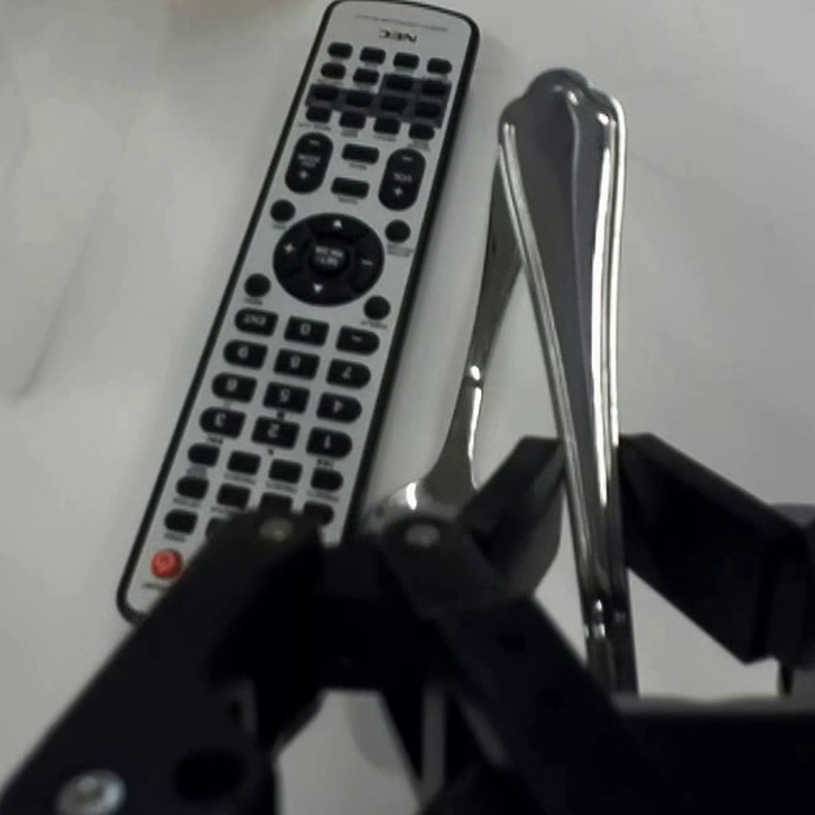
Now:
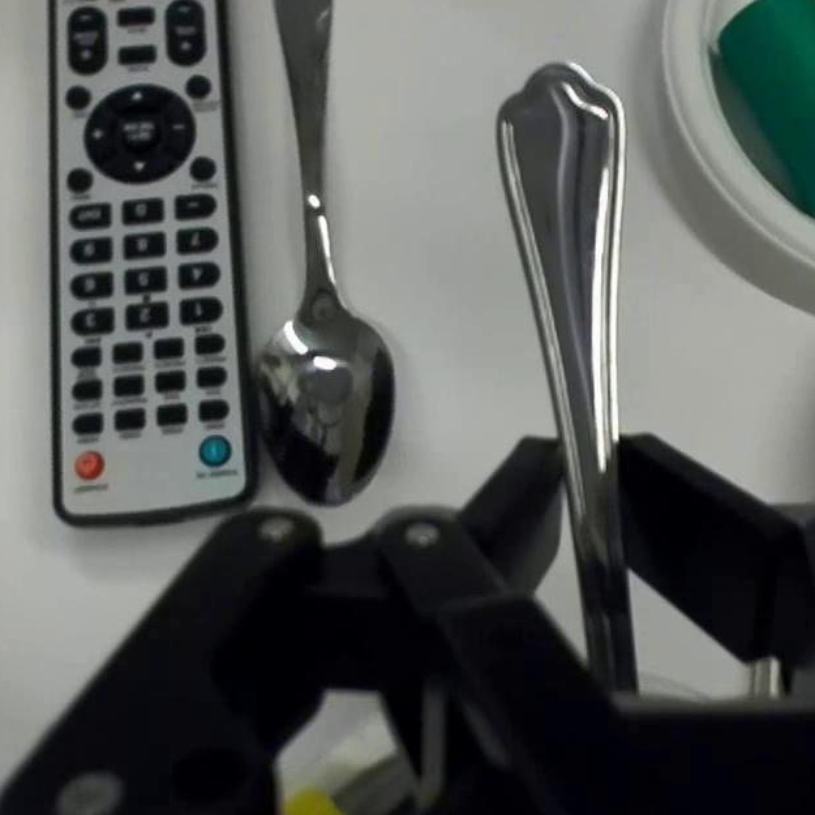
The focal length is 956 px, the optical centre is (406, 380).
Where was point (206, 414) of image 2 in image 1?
hidden
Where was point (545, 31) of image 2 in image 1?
[758, 273]
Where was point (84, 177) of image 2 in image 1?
[262, 284]
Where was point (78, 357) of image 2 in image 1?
[195, 453]
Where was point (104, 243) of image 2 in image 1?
[259, 350]
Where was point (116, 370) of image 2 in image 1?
[227, 477]
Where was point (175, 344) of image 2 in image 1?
[293, 469]
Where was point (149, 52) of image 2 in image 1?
[362, 188]
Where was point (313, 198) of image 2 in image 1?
[475, 370]
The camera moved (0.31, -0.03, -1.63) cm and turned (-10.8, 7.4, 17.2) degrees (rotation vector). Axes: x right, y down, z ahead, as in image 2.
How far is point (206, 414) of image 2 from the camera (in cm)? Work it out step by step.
Same point in image 1: hidden, so can't triangulate
Estimated depth ≈ 23.9 cm
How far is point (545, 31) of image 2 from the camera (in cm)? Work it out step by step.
Same point in image 1: (758, 273)
Lens distortion: small
Corrected for the turn = (758, 273) rotated by (10.8, -7.4, -17.2) degrees = (564, 10)
Parallax in y = 10 - 31 = -21 px
Pixels from centre = 10 - 380 = -370 px
Depth = (focal length * move down - pixels from centre * move ahead) / parallax = (956 * (-0.03) - (-370) * (-1.63)) / (-21) = (-28.68 - 603.1) / (-21) = -631.78 / (-21) = 30.1 cm
